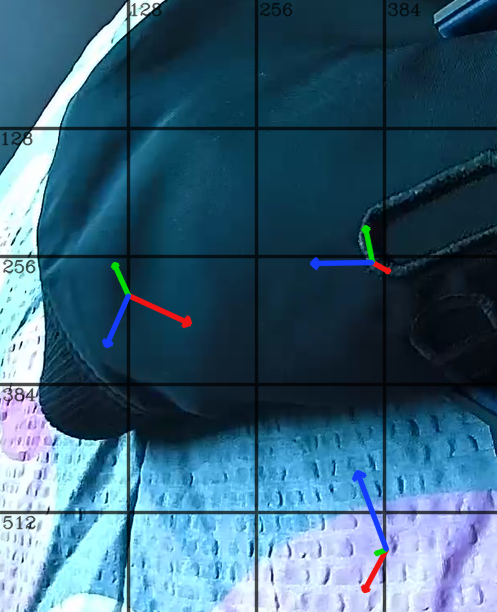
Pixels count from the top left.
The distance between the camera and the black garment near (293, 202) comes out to 9 cm.
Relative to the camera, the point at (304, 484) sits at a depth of 13 cm.
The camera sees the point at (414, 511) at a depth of 11 cm.
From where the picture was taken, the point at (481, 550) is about 9 cm away.
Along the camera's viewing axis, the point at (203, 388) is 11 cm out.
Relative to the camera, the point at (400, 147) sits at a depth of 8 cm.
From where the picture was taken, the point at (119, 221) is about 12 cm away.
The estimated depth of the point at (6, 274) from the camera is 30 cm.
